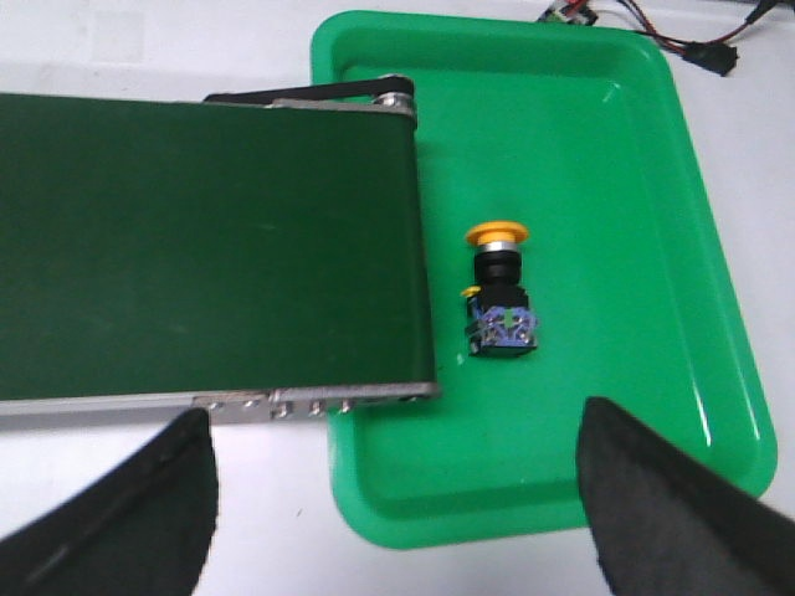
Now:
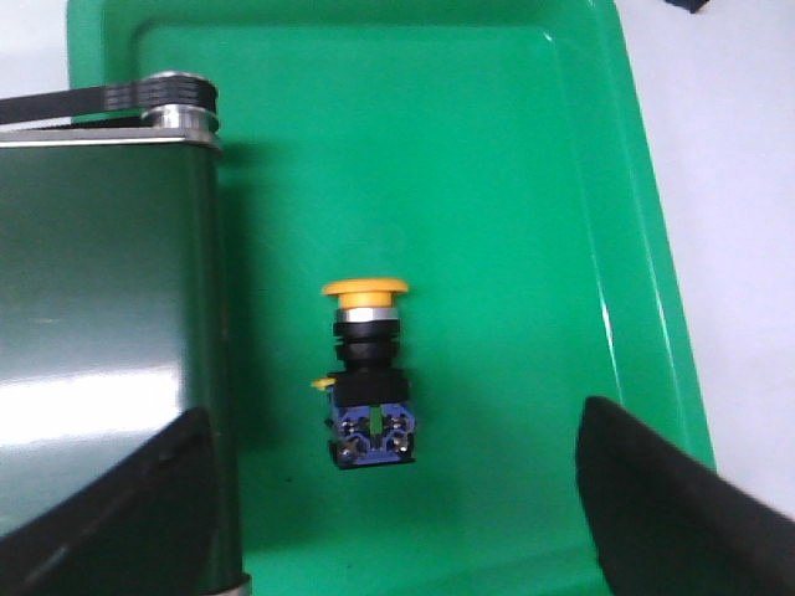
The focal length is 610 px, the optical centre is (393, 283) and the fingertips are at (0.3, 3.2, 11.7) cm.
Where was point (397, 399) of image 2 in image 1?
[523, 304]
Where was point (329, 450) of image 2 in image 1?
[472, 345]
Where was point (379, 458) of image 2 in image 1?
[511, 343]
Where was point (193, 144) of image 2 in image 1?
[403, 115]
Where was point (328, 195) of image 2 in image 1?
[470, 178]
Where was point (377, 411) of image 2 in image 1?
[509, 312]
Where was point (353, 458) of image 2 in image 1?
[493, 343]
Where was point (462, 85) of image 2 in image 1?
[557, 113]
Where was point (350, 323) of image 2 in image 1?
[488, 252]
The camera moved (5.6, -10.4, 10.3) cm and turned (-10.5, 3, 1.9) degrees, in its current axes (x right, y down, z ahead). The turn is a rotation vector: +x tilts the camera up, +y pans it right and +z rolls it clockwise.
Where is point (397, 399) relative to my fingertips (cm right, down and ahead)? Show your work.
In image 1: (523, 304)
Lens distortion: small
Corrected for the turn = (523, 304) rotated by (10.5, -3, -1.9) degrees = (490, 188)
Disparity in y = 188 - 399 = -211 px
Pixels from centre = 188 - 283 = -95 px
Depth = (focal length · move down - pixels from centre · move ahead) / disparity = (610 · (-10.4) - (-95) · 10.3) / (-211) = (-6344 - (-978.5)) / (-211) = -5365.5 / (-211) = 25.4 cm
Right of the camera = (x - centre x) · depth / focal length = (397 - 393) · 25.4 / 610 = 0.2 cm
Down from the camera = (y - centre y) · depth / focal length = (399 - 283) · 25.4 / 610 = 4.8 cm
Offset = (right, down, depth) - fingertips = (0.2, 4.8, 25.4) - (0.3, 3.2, 11.7) = (-0.1, 1.6, 13.7) cm
Would closing now pinch that exact spot? no
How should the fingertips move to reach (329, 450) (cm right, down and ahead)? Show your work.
In image 1: (472, 345)
Lens distortion: small
Corrected for the turn = (472, 345) rotated by (10.5, -3, -1.9) degrees = (440, 231)
Disparity in y = 231 - 450 = -219 px
Pixels from centre = 231 - 283 = -52 px
Depth = (focal length · move down - pixels from centre · move ahead) / disparity = (610 · (-10.4) - (-52) · 10.3) / (-219) = (-6344 - (-535.6)) / (-219) = -5808.4 / (-219) = 26.5 cm
Right of the camera = (x - centre x) · depth / focal length = (329 - 393) · 26.5 / 610 = -2.8 cm
Down from the camera = (y - centre y) · depth / focal length = (450 - 283) · 26.5 / 610 = 7.3 cm
Offset = (right, down, depth) - fingertips = (-2.8, 7.3, 26.5) - (0.3, 3.2, 11.7) = (-3.1, 4.1, 14.8) cm
Would closing now pinch that exact spot? no
